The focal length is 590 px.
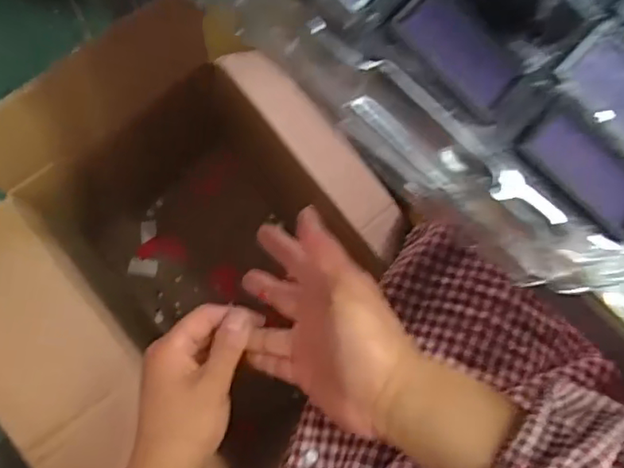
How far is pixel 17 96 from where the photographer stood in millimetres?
515

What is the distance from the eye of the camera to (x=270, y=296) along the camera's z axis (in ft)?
1.37

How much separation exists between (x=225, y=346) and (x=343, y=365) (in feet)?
0.38

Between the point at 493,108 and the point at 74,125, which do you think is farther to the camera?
the point at 74,125

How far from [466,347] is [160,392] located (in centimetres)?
21.2

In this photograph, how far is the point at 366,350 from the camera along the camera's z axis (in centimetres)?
31.8

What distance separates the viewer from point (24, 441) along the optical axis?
1.677 feet

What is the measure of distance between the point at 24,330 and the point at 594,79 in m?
0.50

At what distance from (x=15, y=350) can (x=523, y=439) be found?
435mm

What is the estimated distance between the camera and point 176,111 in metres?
0.95

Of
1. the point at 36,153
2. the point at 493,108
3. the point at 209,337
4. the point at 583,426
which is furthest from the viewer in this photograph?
the point at 36,153

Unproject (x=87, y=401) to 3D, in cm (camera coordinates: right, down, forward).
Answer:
(-21.0, 15.7, 55.5)

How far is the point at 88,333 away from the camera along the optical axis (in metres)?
0.57

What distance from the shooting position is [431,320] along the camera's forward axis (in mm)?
445

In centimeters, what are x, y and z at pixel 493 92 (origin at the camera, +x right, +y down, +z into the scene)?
(5.7, -4.4, 18.3)

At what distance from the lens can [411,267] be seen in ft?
1.53

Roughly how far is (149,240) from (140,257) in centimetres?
3.2

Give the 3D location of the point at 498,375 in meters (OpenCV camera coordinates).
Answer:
(0.132, 0.100, 0.418)

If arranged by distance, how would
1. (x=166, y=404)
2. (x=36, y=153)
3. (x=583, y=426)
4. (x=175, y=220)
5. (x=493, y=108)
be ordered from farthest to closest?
1. (x=175, y=220)
2. (x=36, y=153)
3. (x=166, y=404)
4. (x=583, y=426)
5. (x=493, y=108)

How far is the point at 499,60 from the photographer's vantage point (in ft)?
0.61

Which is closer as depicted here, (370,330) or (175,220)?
(370,330)

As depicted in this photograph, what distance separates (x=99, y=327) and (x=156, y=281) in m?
0.40

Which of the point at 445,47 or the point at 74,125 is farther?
the point at 74,125
